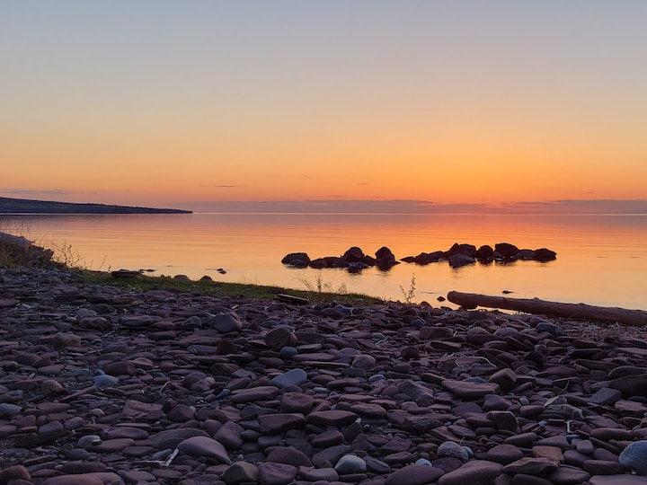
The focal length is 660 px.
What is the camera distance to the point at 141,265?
94.9 ft

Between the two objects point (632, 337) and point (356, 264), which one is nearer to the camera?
point (632, 337)

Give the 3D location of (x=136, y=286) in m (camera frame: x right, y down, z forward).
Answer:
(-3.40, 0.80, 12.79)

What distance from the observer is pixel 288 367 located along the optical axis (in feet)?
19.3

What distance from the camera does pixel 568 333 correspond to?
818cm

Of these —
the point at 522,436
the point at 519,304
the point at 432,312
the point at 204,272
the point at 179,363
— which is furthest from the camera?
the point at 204,272

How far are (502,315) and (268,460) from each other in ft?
22.6

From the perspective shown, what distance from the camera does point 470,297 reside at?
52.2 feet

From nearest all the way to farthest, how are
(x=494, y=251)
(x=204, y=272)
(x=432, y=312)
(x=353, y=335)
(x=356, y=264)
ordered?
(x=353, y=335)
(x=432, y=312)
(x=204, y=272)
(x=356, y=264)
(x=494, y=251)

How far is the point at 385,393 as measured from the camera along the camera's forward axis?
16.6 ft

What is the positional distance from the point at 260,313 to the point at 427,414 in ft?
15.2

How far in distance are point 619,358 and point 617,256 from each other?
3349 centimetres

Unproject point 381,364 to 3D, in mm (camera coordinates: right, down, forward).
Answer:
(531, 1107, 6017)

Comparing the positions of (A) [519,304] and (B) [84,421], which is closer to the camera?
(B) [84,421]

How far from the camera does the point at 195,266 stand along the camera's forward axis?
29.8m

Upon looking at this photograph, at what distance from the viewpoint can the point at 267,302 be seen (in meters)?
10.5

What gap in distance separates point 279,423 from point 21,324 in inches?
171

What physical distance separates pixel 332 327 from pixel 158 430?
3399 mm

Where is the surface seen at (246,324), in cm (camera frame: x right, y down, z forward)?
(-85, 93, 766)

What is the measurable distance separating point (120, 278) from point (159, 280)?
1.02 meters

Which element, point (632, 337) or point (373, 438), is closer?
point (373, 438)

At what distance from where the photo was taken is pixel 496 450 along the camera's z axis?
12.5 feet

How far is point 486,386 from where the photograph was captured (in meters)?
5.07
